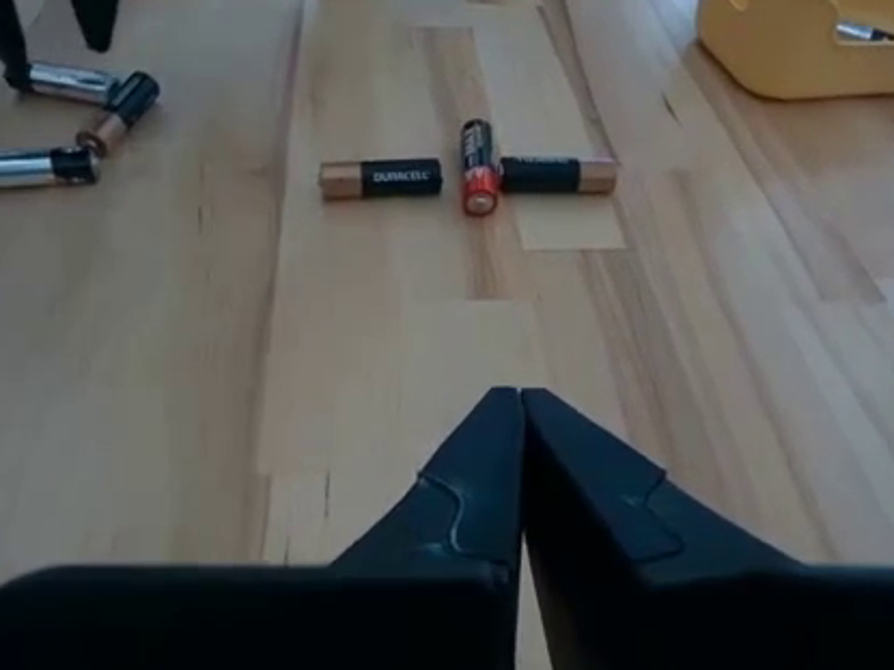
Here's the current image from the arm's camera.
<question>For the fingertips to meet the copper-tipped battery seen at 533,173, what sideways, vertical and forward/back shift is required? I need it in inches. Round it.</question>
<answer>1 inch to the right, 0 inches up, 8 inches forward</answer>
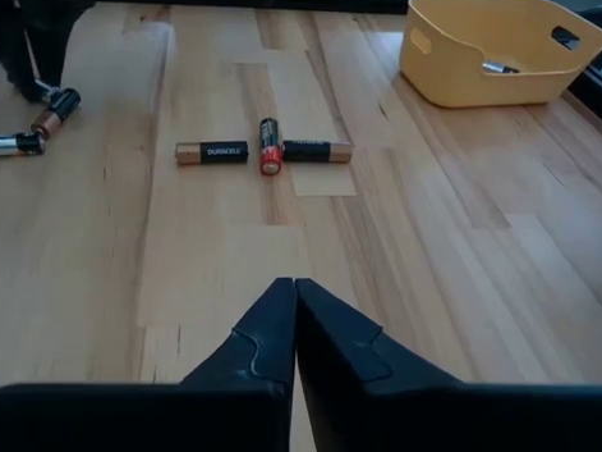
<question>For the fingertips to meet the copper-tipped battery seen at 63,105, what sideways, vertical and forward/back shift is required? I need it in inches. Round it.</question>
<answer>6 inches to the left, 1 inch up, 8 inches forward</answer>
